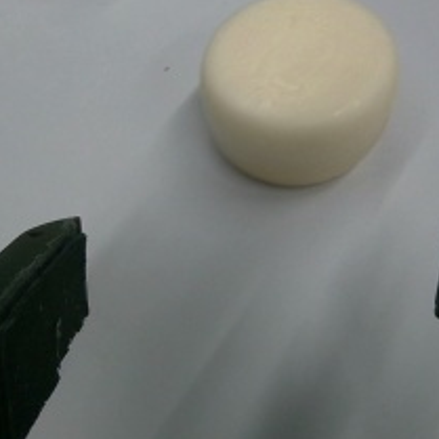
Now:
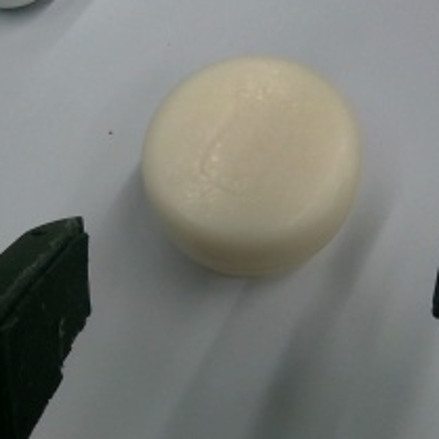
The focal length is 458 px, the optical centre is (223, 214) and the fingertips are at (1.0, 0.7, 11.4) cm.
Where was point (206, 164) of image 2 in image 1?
[261, 68]
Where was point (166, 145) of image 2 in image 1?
[227, 54]
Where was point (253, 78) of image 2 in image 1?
[303, 5]
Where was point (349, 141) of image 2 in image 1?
[389, 59]
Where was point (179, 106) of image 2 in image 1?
[239, 23]
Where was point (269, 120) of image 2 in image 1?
[318, 37]
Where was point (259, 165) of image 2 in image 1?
[308, 70]
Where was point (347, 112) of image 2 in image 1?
[387, 38]
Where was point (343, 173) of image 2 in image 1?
[383, 82]
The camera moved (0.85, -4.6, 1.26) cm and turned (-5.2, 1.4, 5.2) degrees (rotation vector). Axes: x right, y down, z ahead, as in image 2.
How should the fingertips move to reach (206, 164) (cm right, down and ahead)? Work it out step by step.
Match in image 1: (261, 68)
Lens distortion: small
With the camera's turn undone = (261, 68) rotated by (5.2, -1.4, -5.2) degrees = (235, 19)
Shift in y = 19 - 164 = -145 px
Pixels from centre = 19 - 214 = -195 px
Depth = (focal length * move down - pixels from centre * move ahead) / shift = (458 * (-4.6) - (-195) * 1.26) / (-145) = (-2106.8 - (-245.7)) / (-145) = -1861.1 / (-145) = 12.8 cm
Right of the camera = (x - centre x) * depth / focal length = (206 - 223) * 12.8 / 458 = -0.5 cm
Down from the camera = (y - centre y) * depth / focal length = (164 - 214) * 12.8 / 458 = -1.4 cm
Offset = (right, down, depth) - fingertips = (-0.5, -1.4, 12.8) - (1.0, 0.7, 11.4) = (-1.5, -2.1, 1.4) cm
Is that point where the fingertips would close? no
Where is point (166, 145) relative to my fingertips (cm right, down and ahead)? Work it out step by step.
Match in image 1: (227, 54)
Lens distortion: small
With the camera's turn undone = (227, 54) rotated by (5.2, -1.4, -5.2) degrees = (199, 6)
Shift in y = 6 - 145 = -139 px
Pixels from centre = 6 - 214 = -208 px
Depth = (focal length * move down - pixels from centre * move ahead) / shift = (458 * (-4.6) - (-208) * 1.26) / (-139) = (-2106.8 - (-262.08)) / (-139) = -1844.72 / (-139) = 13.3 cm
Right of the camera = (x - centre x) * depth / focal length = (166 - 223) * 13.3 / 458 = -1.7 cm
Down from the camera = (y - centre y) * depth / focal length = (145 - 214) * 13.3 / 458 = -2.0 cm
Offset = (right, down, depth) - fingertips = (-1.7, -2.0, 13.3) - (1.0, 0.7, 11.4) = (-2.7, -2.7, 1.9) cm
Is that point where the fingertips would close? no
